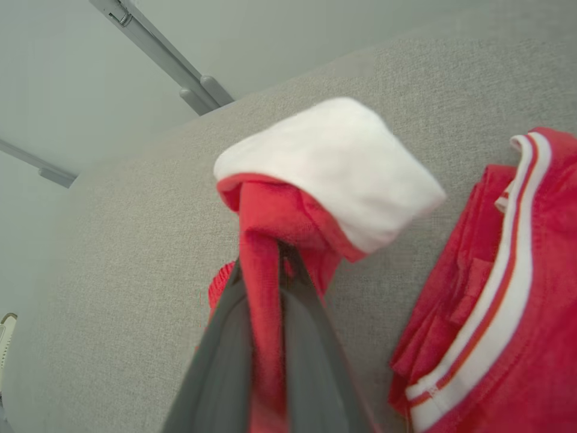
(1) How far away from the viewer does the surface at (x=137, y=24) sit in centimetres? Answer in JSON.
Solution: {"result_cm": 54.2}
(2) How far away from the viewer does the surface at (x=243, y=53) sit in centimetres? Answer in JSON.
Solution: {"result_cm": 59.7}
(3) How far away from the viewer does the surface at (x=370, y=266) sit in centimetres? Answer in JSON.
Solution: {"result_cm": 18.1}
(4) How far away from the viewer does the surface at (x=89, y=74) sit in centimetres? Answer in JSON.
Solution: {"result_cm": 65.1}
(5) How far away from the viewer does the surface at (x=480, y=76) sit in centimetres? Answer in JSON.
Solution: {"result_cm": 19.9}
